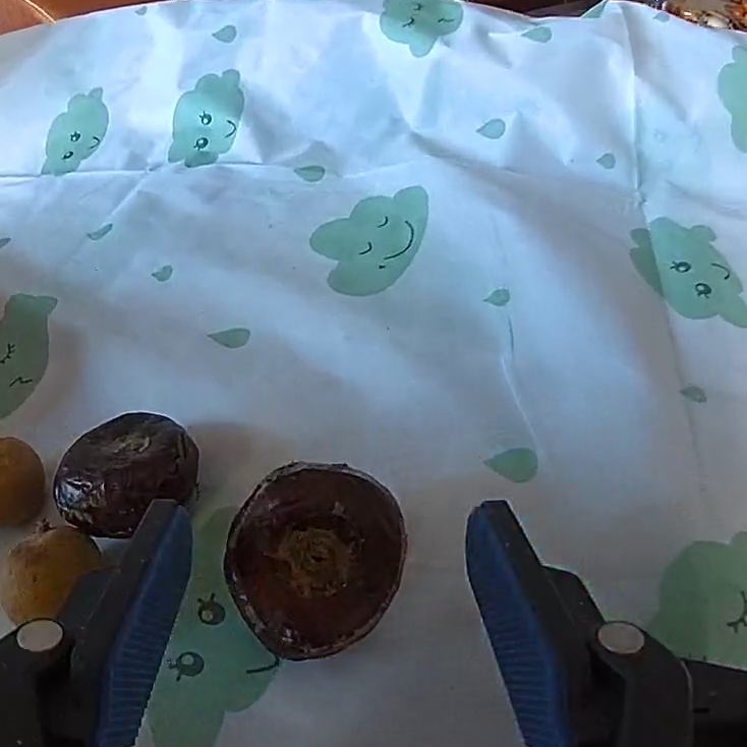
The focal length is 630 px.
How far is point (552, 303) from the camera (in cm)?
19.1
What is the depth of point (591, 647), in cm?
7.1
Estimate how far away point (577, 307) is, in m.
0.19
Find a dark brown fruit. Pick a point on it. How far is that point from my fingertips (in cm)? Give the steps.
Where the fingertips would meet: pixel (330, 525), depth ≈ 12.9 cm
Dark brown fruit: pixel (320, 540), depth ≈ 12.3 cm
Ahead = object depth - fingertip depth = 12.3 - 12.9 = -0.6 cm
Right of the fingertips ≈ -0.2 cm
Down from the fingertips ≈ 0.2 cm
Total distance = √(ahead² + right² + down²) = √((-0.6)² + (-0.2)² + 0.2²) = 0.7 cm
